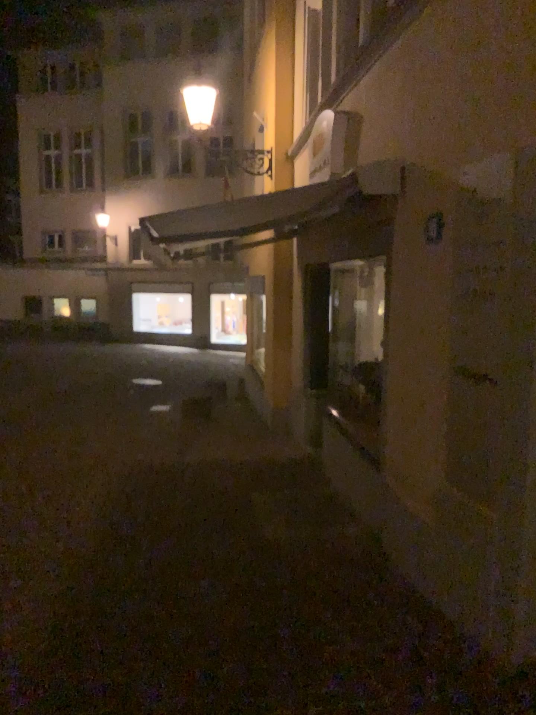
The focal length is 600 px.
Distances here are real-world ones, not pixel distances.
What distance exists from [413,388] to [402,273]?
71 cm

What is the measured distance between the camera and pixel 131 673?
2.68 m

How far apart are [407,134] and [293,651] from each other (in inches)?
114

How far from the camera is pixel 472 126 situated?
2.85 m

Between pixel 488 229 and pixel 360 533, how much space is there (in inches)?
96.1

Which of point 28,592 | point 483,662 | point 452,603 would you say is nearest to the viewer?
point 483,662

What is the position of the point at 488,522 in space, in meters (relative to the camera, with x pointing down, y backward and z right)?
(0.80, -2.77, 1.02)

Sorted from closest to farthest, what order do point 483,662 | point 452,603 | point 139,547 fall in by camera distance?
point 483,662
point 452,603
point 139,547

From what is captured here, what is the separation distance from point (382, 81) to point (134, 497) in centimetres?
367

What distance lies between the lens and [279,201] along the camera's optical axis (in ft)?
14.1

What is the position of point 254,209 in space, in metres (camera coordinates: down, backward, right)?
(-1.02, -4.38, -0.09)

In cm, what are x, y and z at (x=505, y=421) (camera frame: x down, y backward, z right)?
(32, -268, 106)

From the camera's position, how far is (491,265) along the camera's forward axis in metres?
2.74

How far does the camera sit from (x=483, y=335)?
2.83 m

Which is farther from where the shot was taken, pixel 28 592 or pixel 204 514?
pixel 204 514

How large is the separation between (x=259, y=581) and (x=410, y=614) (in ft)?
2.98

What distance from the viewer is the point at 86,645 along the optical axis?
289 centimetres

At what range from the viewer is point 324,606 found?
10.6 feet

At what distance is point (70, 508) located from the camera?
4613 millimetres

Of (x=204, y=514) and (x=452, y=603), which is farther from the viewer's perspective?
(x=204, y=514)

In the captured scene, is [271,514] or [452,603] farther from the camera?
[271,514]

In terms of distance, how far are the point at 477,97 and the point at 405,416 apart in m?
1.85

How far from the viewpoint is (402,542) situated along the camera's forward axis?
3727 mm
